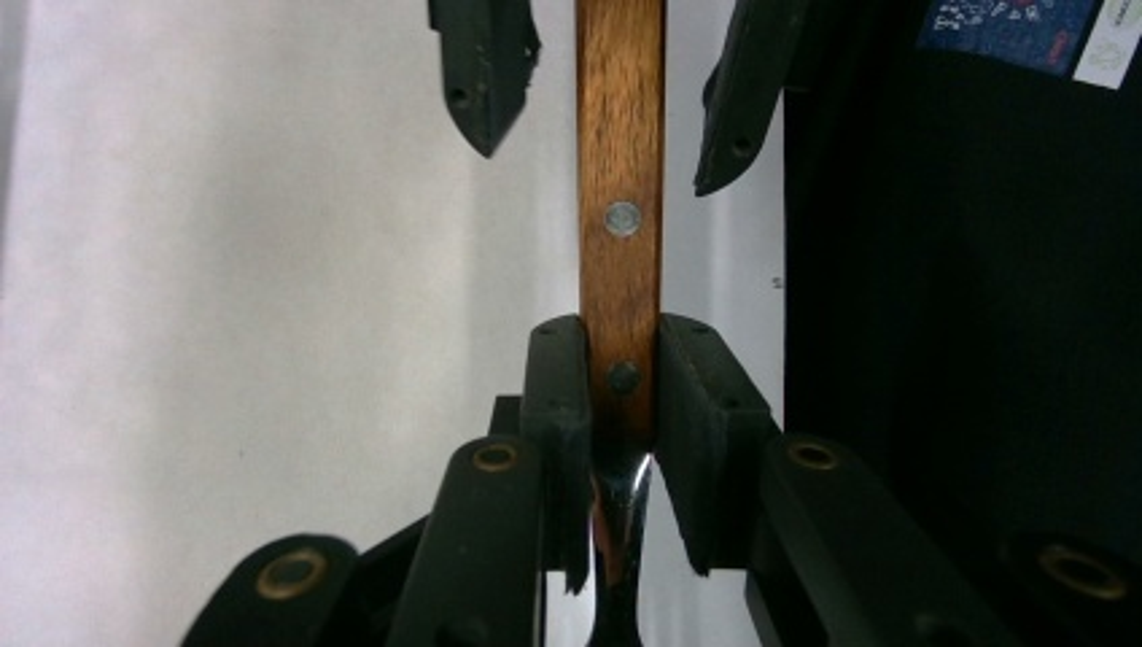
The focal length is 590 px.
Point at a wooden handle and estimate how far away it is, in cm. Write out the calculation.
Pixel: (607, 157)
Edge pixels: (580, 223), (661, 223)
Size in pixels = 661 - 580 = 81 px
True size ≈ 1.2 cm
Distance from the camera = focal length × true size / size in pixels = 590 × 1.2 / 81 = 8.7 cm
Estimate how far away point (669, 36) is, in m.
0.162
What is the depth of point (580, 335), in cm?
8.8
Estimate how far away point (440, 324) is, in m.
0.157
